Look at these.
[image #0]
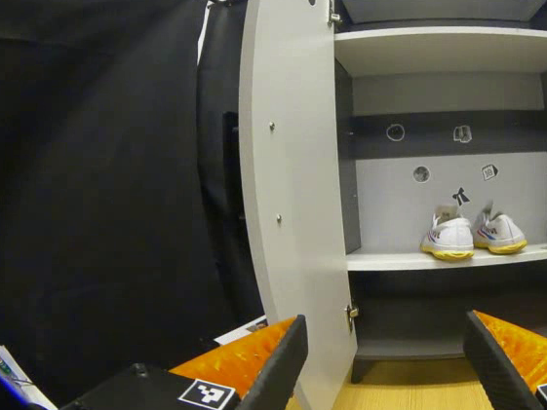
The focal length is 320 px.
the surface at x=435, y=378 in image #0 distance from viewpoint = 50.1 centimetres
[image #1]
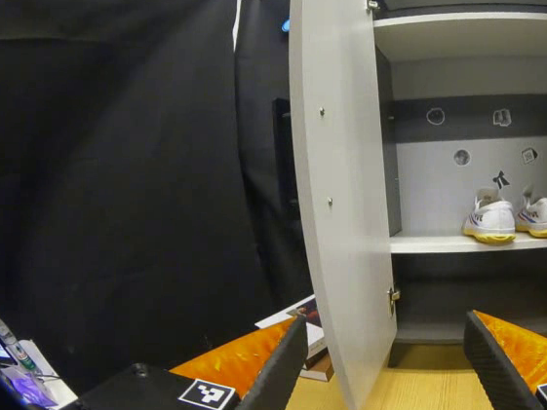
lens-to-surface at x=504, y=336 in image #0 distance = 9.7 centimetres
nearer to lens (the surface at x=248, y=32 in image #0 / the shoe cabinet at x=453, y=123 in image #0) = the surface at x=248, y=32 in image #0
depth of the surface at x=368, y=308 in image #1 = 39.3 centimetres
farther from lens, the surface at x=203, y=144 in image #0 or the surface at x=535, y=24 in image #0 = the surface at x=203, y=144 in image #0
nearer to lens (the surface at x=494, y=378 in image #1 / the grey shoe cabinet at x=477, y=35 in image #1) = the surface at x=494, y=378 in image #1
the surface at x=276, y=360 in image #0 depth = 11.3 centimetres
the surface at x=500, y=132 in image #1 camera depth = 56.7 centimetres
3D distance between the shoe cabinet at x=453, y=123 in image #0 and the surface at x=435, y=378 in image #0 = 68.3 centimetres
